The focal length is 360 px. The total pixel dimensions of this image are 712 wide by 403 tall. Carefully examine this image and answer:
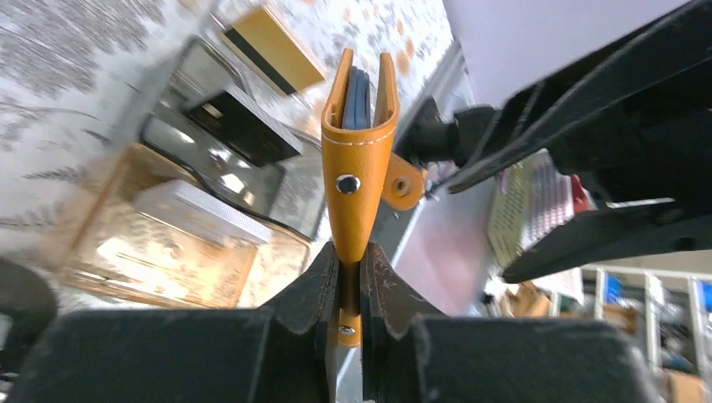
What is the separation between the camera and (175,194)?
0.225 meters

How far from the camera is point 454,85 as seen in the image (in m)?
0.738

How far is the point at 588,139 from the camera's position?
196 millimetres

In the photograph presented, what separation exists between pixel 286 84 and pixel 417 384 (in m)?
0.356

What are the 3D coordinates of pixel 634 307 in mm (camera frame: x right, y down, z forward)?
(2768, 1025, 3572)

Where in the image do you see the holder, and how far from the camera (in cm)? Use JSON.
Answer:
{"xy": [356, 160], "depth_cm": 9.7}

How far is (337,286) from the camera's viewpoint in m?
0.098

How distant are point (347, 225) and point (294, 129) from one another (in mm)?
282

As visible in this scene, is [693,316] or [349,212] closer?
[349,212]

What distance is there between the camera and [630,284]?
3720 millimetres

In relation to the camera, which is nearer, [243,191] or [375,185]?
[375,185]

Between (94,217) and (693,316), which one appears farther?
(693,316)

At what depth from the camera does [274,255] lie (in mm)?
359

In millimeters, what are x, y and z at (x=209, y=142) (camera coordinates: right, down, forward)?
(-125, -53, 303)

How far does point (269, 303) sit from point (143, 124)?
0.556 feet

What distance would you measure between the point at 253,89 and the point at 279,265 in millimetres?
173

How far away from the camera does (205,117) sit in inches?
11.16

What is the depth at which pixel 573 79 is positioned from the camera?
180mm
